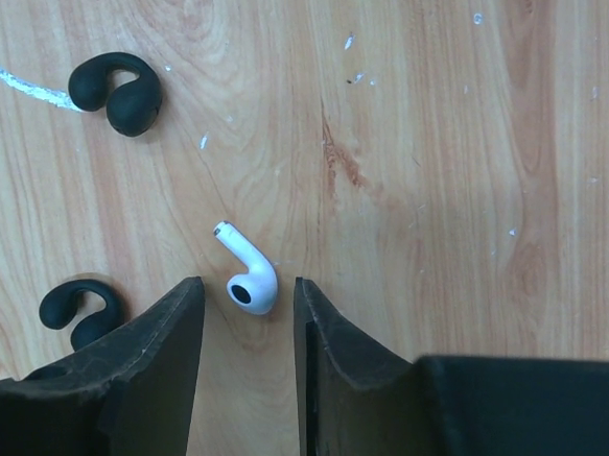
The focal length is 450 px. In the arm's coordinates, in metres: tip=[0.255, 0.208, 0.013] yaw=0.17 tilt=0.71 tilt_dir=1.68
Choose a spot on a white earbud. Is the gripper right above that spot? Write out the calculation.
White earbud: at (251, 287)
Where the gripper would land: (242, 291)
Error right in the picture: about 0.003 m
Error up in the picture: about 0.002 m
Picture right, in the arm's axes = (cos(yaw), sin(yaw)) = (cos(0.17), sin(0.17)) = (0.986, 0.169)
Picture up, in the arm's axes = (-sin(yaw), cos(yaw)) = (-0.169, 0.986)
Move = error right * picture right + error up * picture up = 0.003 * (0.986, 0.169) + 0.002 * (-0.169, 0.986) = (0.003, 0.002) m
Target = tip + move = (0.255, 0.208) + (0.003, 0.002) = (0.258, 0.210) m
Distance to move = sqrt(0.003^2 + 0.002^2) = 0.004 m
Lined up (within 0.02 m)? 0.004 < 0.02, so yes
